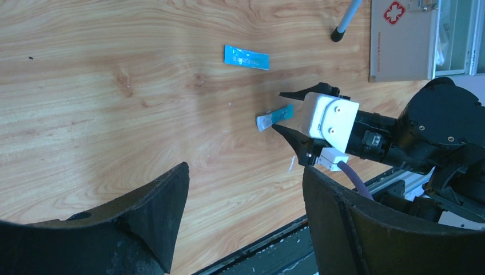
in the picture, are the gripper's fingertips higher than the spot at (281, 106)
No
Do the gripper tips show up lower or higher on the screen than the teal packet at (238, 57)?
Lower
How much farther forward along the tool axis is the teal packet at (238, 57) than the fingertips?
About 23 centimeters
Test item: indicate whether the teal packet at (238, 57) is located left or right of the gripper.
Left
